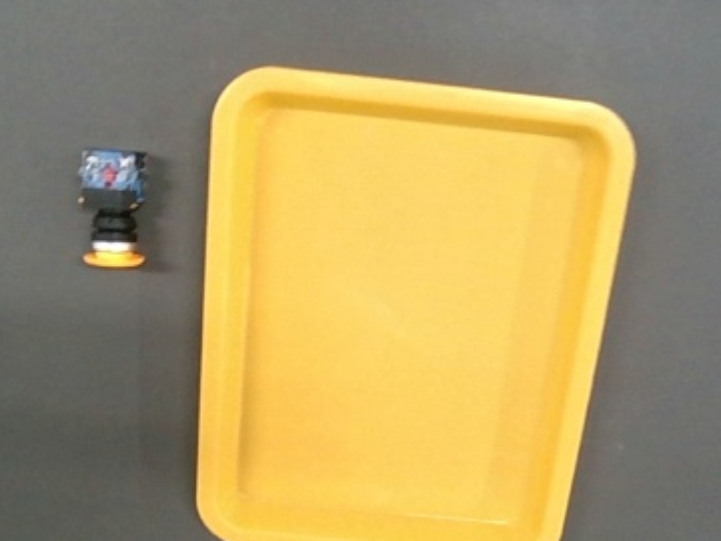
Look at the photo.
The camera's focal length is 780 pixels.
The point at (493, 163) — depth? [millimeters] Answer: Around 524 mm
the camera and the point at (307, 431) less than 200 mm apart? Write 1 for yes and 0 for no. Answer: 0
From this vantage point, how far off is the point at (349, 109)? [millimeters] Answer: Around 509 mm
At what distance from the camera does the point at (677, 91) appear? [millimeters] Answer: Around 516 mm
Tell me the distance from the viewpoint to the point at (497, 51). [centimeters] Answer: Around 51.3 cm
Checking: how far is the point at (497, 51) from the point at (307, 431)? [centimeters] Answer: Around 29.2 cm
